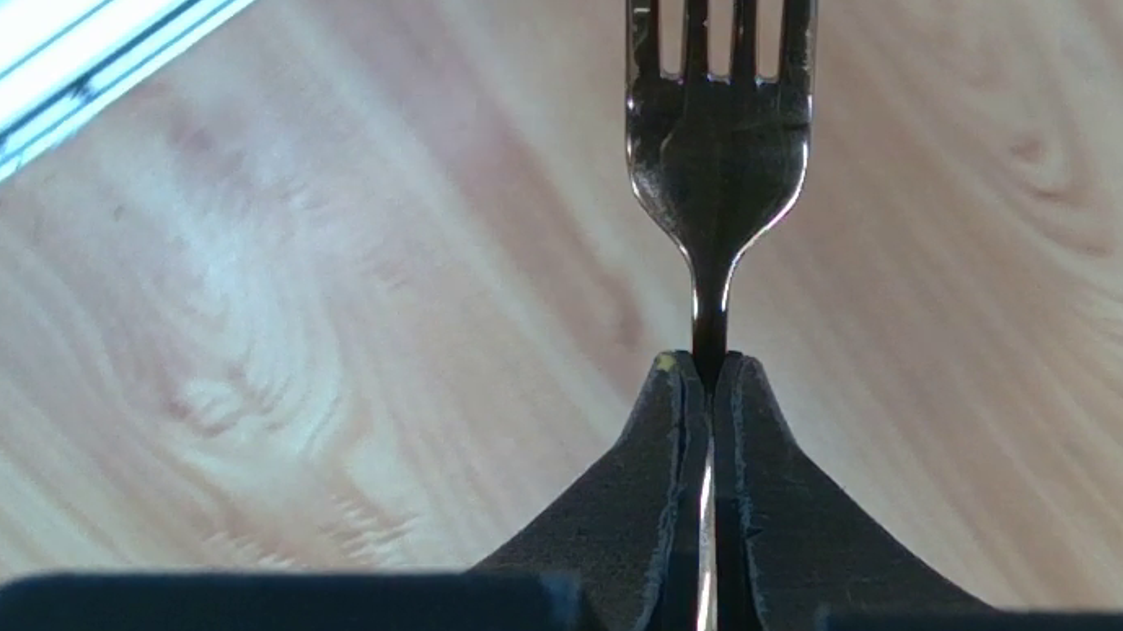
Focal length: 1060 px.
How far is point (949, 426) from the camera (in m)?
0.289
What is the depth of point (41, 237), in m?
0.238
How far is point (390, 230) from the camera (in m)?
0.252
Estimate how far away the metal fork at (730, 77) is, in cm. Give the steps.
Physical size ≈ 2.2 cm
Endpoints: (627, 74), (810, 80)
Size in the image = sqrt((810 - 627)^2 + (80 - 74)^2) = 183 px
Depth = focal length * physical size / size in the image = 1060 * 2.2 / 183 = 12.7 cm
